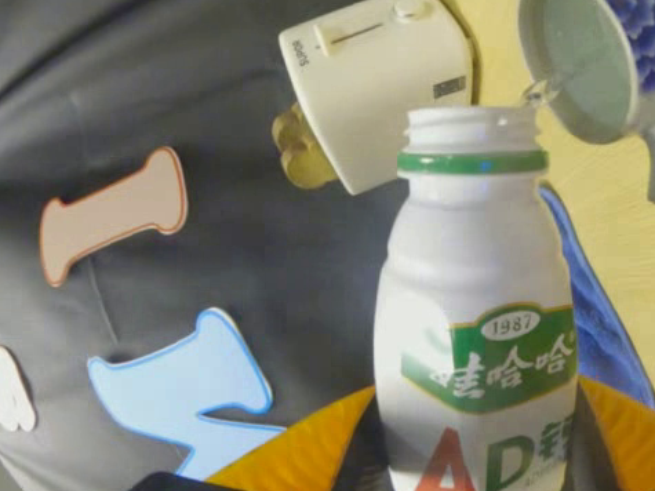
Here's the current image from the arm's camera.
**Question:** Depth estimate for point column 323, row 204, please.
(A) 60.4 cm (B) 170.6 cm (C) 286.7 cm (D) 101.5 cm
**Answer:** (A) 60.4 cm

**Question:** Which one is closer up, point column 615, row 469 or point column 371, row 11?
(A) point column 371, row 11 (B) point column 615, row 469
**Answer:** (B) point column 615, row 469

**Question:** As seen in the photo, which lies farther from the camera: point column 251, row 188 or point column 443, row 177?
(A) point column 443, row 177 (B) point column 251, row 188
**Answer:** (B) point column 251, row 188

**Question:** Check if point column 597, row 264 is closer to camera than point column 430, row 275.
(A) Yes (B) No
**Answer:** (B) No

